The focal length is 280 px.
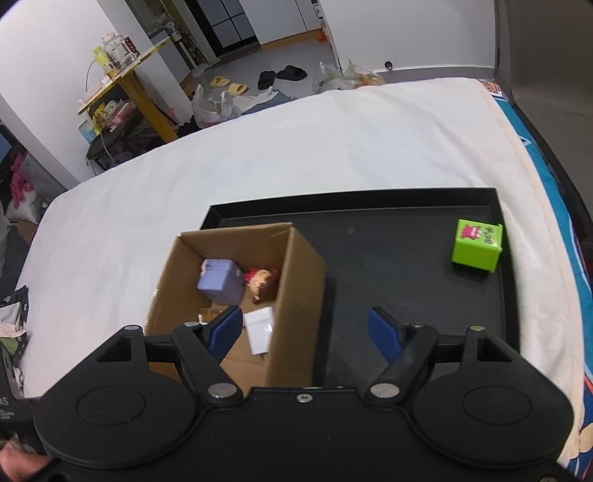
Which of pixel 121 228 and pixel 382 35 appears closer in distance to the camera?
pixel 121 228

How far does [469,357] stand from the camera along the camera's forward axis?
2.56 inches

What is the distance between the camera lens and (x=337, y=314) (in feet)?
0.928

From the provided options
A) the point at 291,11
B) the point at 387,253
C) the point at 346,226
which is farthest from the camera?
the point at 291,11

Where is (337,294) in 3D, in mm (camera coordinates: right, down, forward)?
(35, 52, 295)

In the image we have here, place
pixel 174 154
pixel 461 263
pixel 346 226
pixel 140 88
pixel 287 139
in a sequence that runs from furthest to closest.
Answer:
1. pixel 140 88
2. pixel 174 154
3. pixel 287 139
4. pixel 346 226
5. pixel 461 263

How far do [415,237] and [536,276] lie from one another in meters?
0.150

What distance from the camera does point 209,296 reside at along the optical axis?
297 millimetres

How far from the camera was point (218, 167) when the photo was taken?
50.5 cm

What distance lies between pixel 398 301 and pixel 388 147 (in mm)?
243

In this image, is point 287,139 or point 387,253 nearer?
point 387,253

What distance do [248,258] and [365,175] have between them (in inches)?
7.99

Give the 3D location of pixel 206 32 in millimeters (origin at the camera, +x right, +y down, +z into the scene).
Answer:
(-1062, -2314, 2203)

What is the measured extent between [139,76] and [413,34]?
1.518m

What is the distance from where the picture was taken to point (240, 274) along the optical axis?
12.13 inches

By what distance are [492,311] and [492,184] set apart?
0.556 ft

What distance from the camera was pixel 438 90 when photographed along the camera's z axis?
16.53 inches

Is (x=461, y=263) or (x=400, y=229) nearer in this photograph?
(x=461, y=263)

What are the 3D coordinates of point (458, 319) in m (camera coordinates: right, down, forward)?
(0.152, 0.072, 0.238)

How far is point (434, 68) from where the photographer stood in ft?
3.588

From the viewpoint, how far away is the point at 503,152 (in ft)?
1.007

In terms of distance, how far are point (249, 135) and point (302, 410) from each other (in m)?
0.556

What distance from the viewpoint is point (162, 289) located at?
0.260 m
